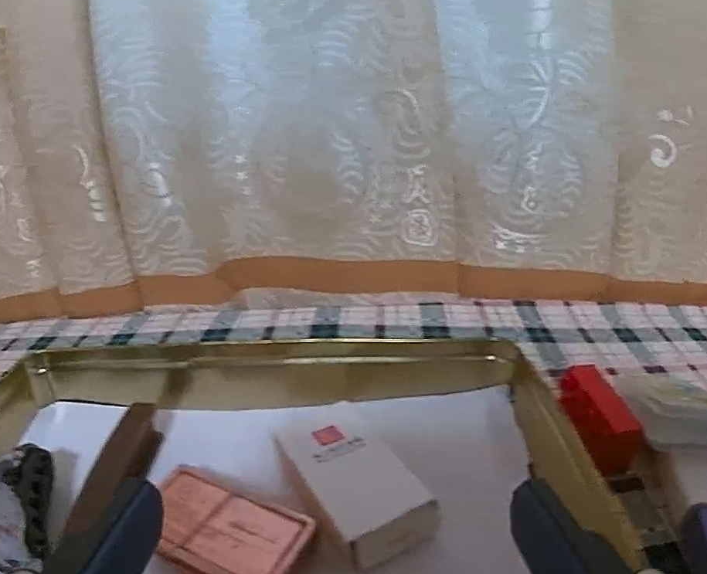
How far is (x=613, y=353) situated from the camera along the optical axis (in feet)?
1.069

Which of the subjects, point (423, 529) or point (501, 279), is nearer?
point (423, 529)

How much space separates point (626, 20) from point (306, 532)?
0.445 m

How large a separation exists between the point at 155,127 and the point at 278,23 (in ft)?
0.409

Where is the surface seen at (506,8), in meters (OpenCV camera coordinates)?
(0.117, -0.218, 0.306)

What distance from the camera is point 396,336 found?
1.151 ft

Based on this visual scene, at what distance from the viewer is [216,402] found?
10.03 inches

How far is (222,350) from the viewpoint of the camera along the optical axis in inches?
9.67

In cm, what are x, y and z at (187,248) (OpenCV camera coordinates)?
(-13.6, -3.4, 37.4)

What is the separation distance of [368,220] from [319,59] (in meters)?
0.136

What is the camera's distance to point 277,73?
0.346 m

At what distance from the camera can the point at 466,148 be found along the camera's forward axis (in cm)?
36.3

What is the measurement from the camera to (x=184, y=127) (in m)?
0.344

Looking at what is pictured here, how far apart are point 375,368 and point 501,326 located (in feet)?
0.518

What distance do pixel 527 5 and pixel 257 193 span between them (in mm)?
270

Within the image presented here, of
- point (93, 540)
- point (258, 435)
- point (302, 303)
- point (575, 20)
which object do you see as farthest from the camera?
point (302, 303)

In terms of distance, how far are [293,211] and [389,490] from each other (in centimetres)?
26.8

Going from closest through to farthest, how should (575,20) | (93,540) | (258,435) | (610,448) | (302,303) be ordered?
(93,540)
(610,448)
(258,435)
(575,20)
(302,303)

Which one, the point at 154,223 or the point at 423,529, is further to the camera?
the point at 154,223

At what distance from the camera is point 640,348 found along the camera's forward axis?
0.330 metres

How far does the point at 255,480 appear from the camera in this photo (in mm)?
208

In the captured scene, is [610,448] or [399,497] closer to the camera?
[399,497]

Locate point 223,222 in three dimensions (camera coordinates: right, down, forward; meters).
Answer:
(-0.111, -0.057, 0.395)
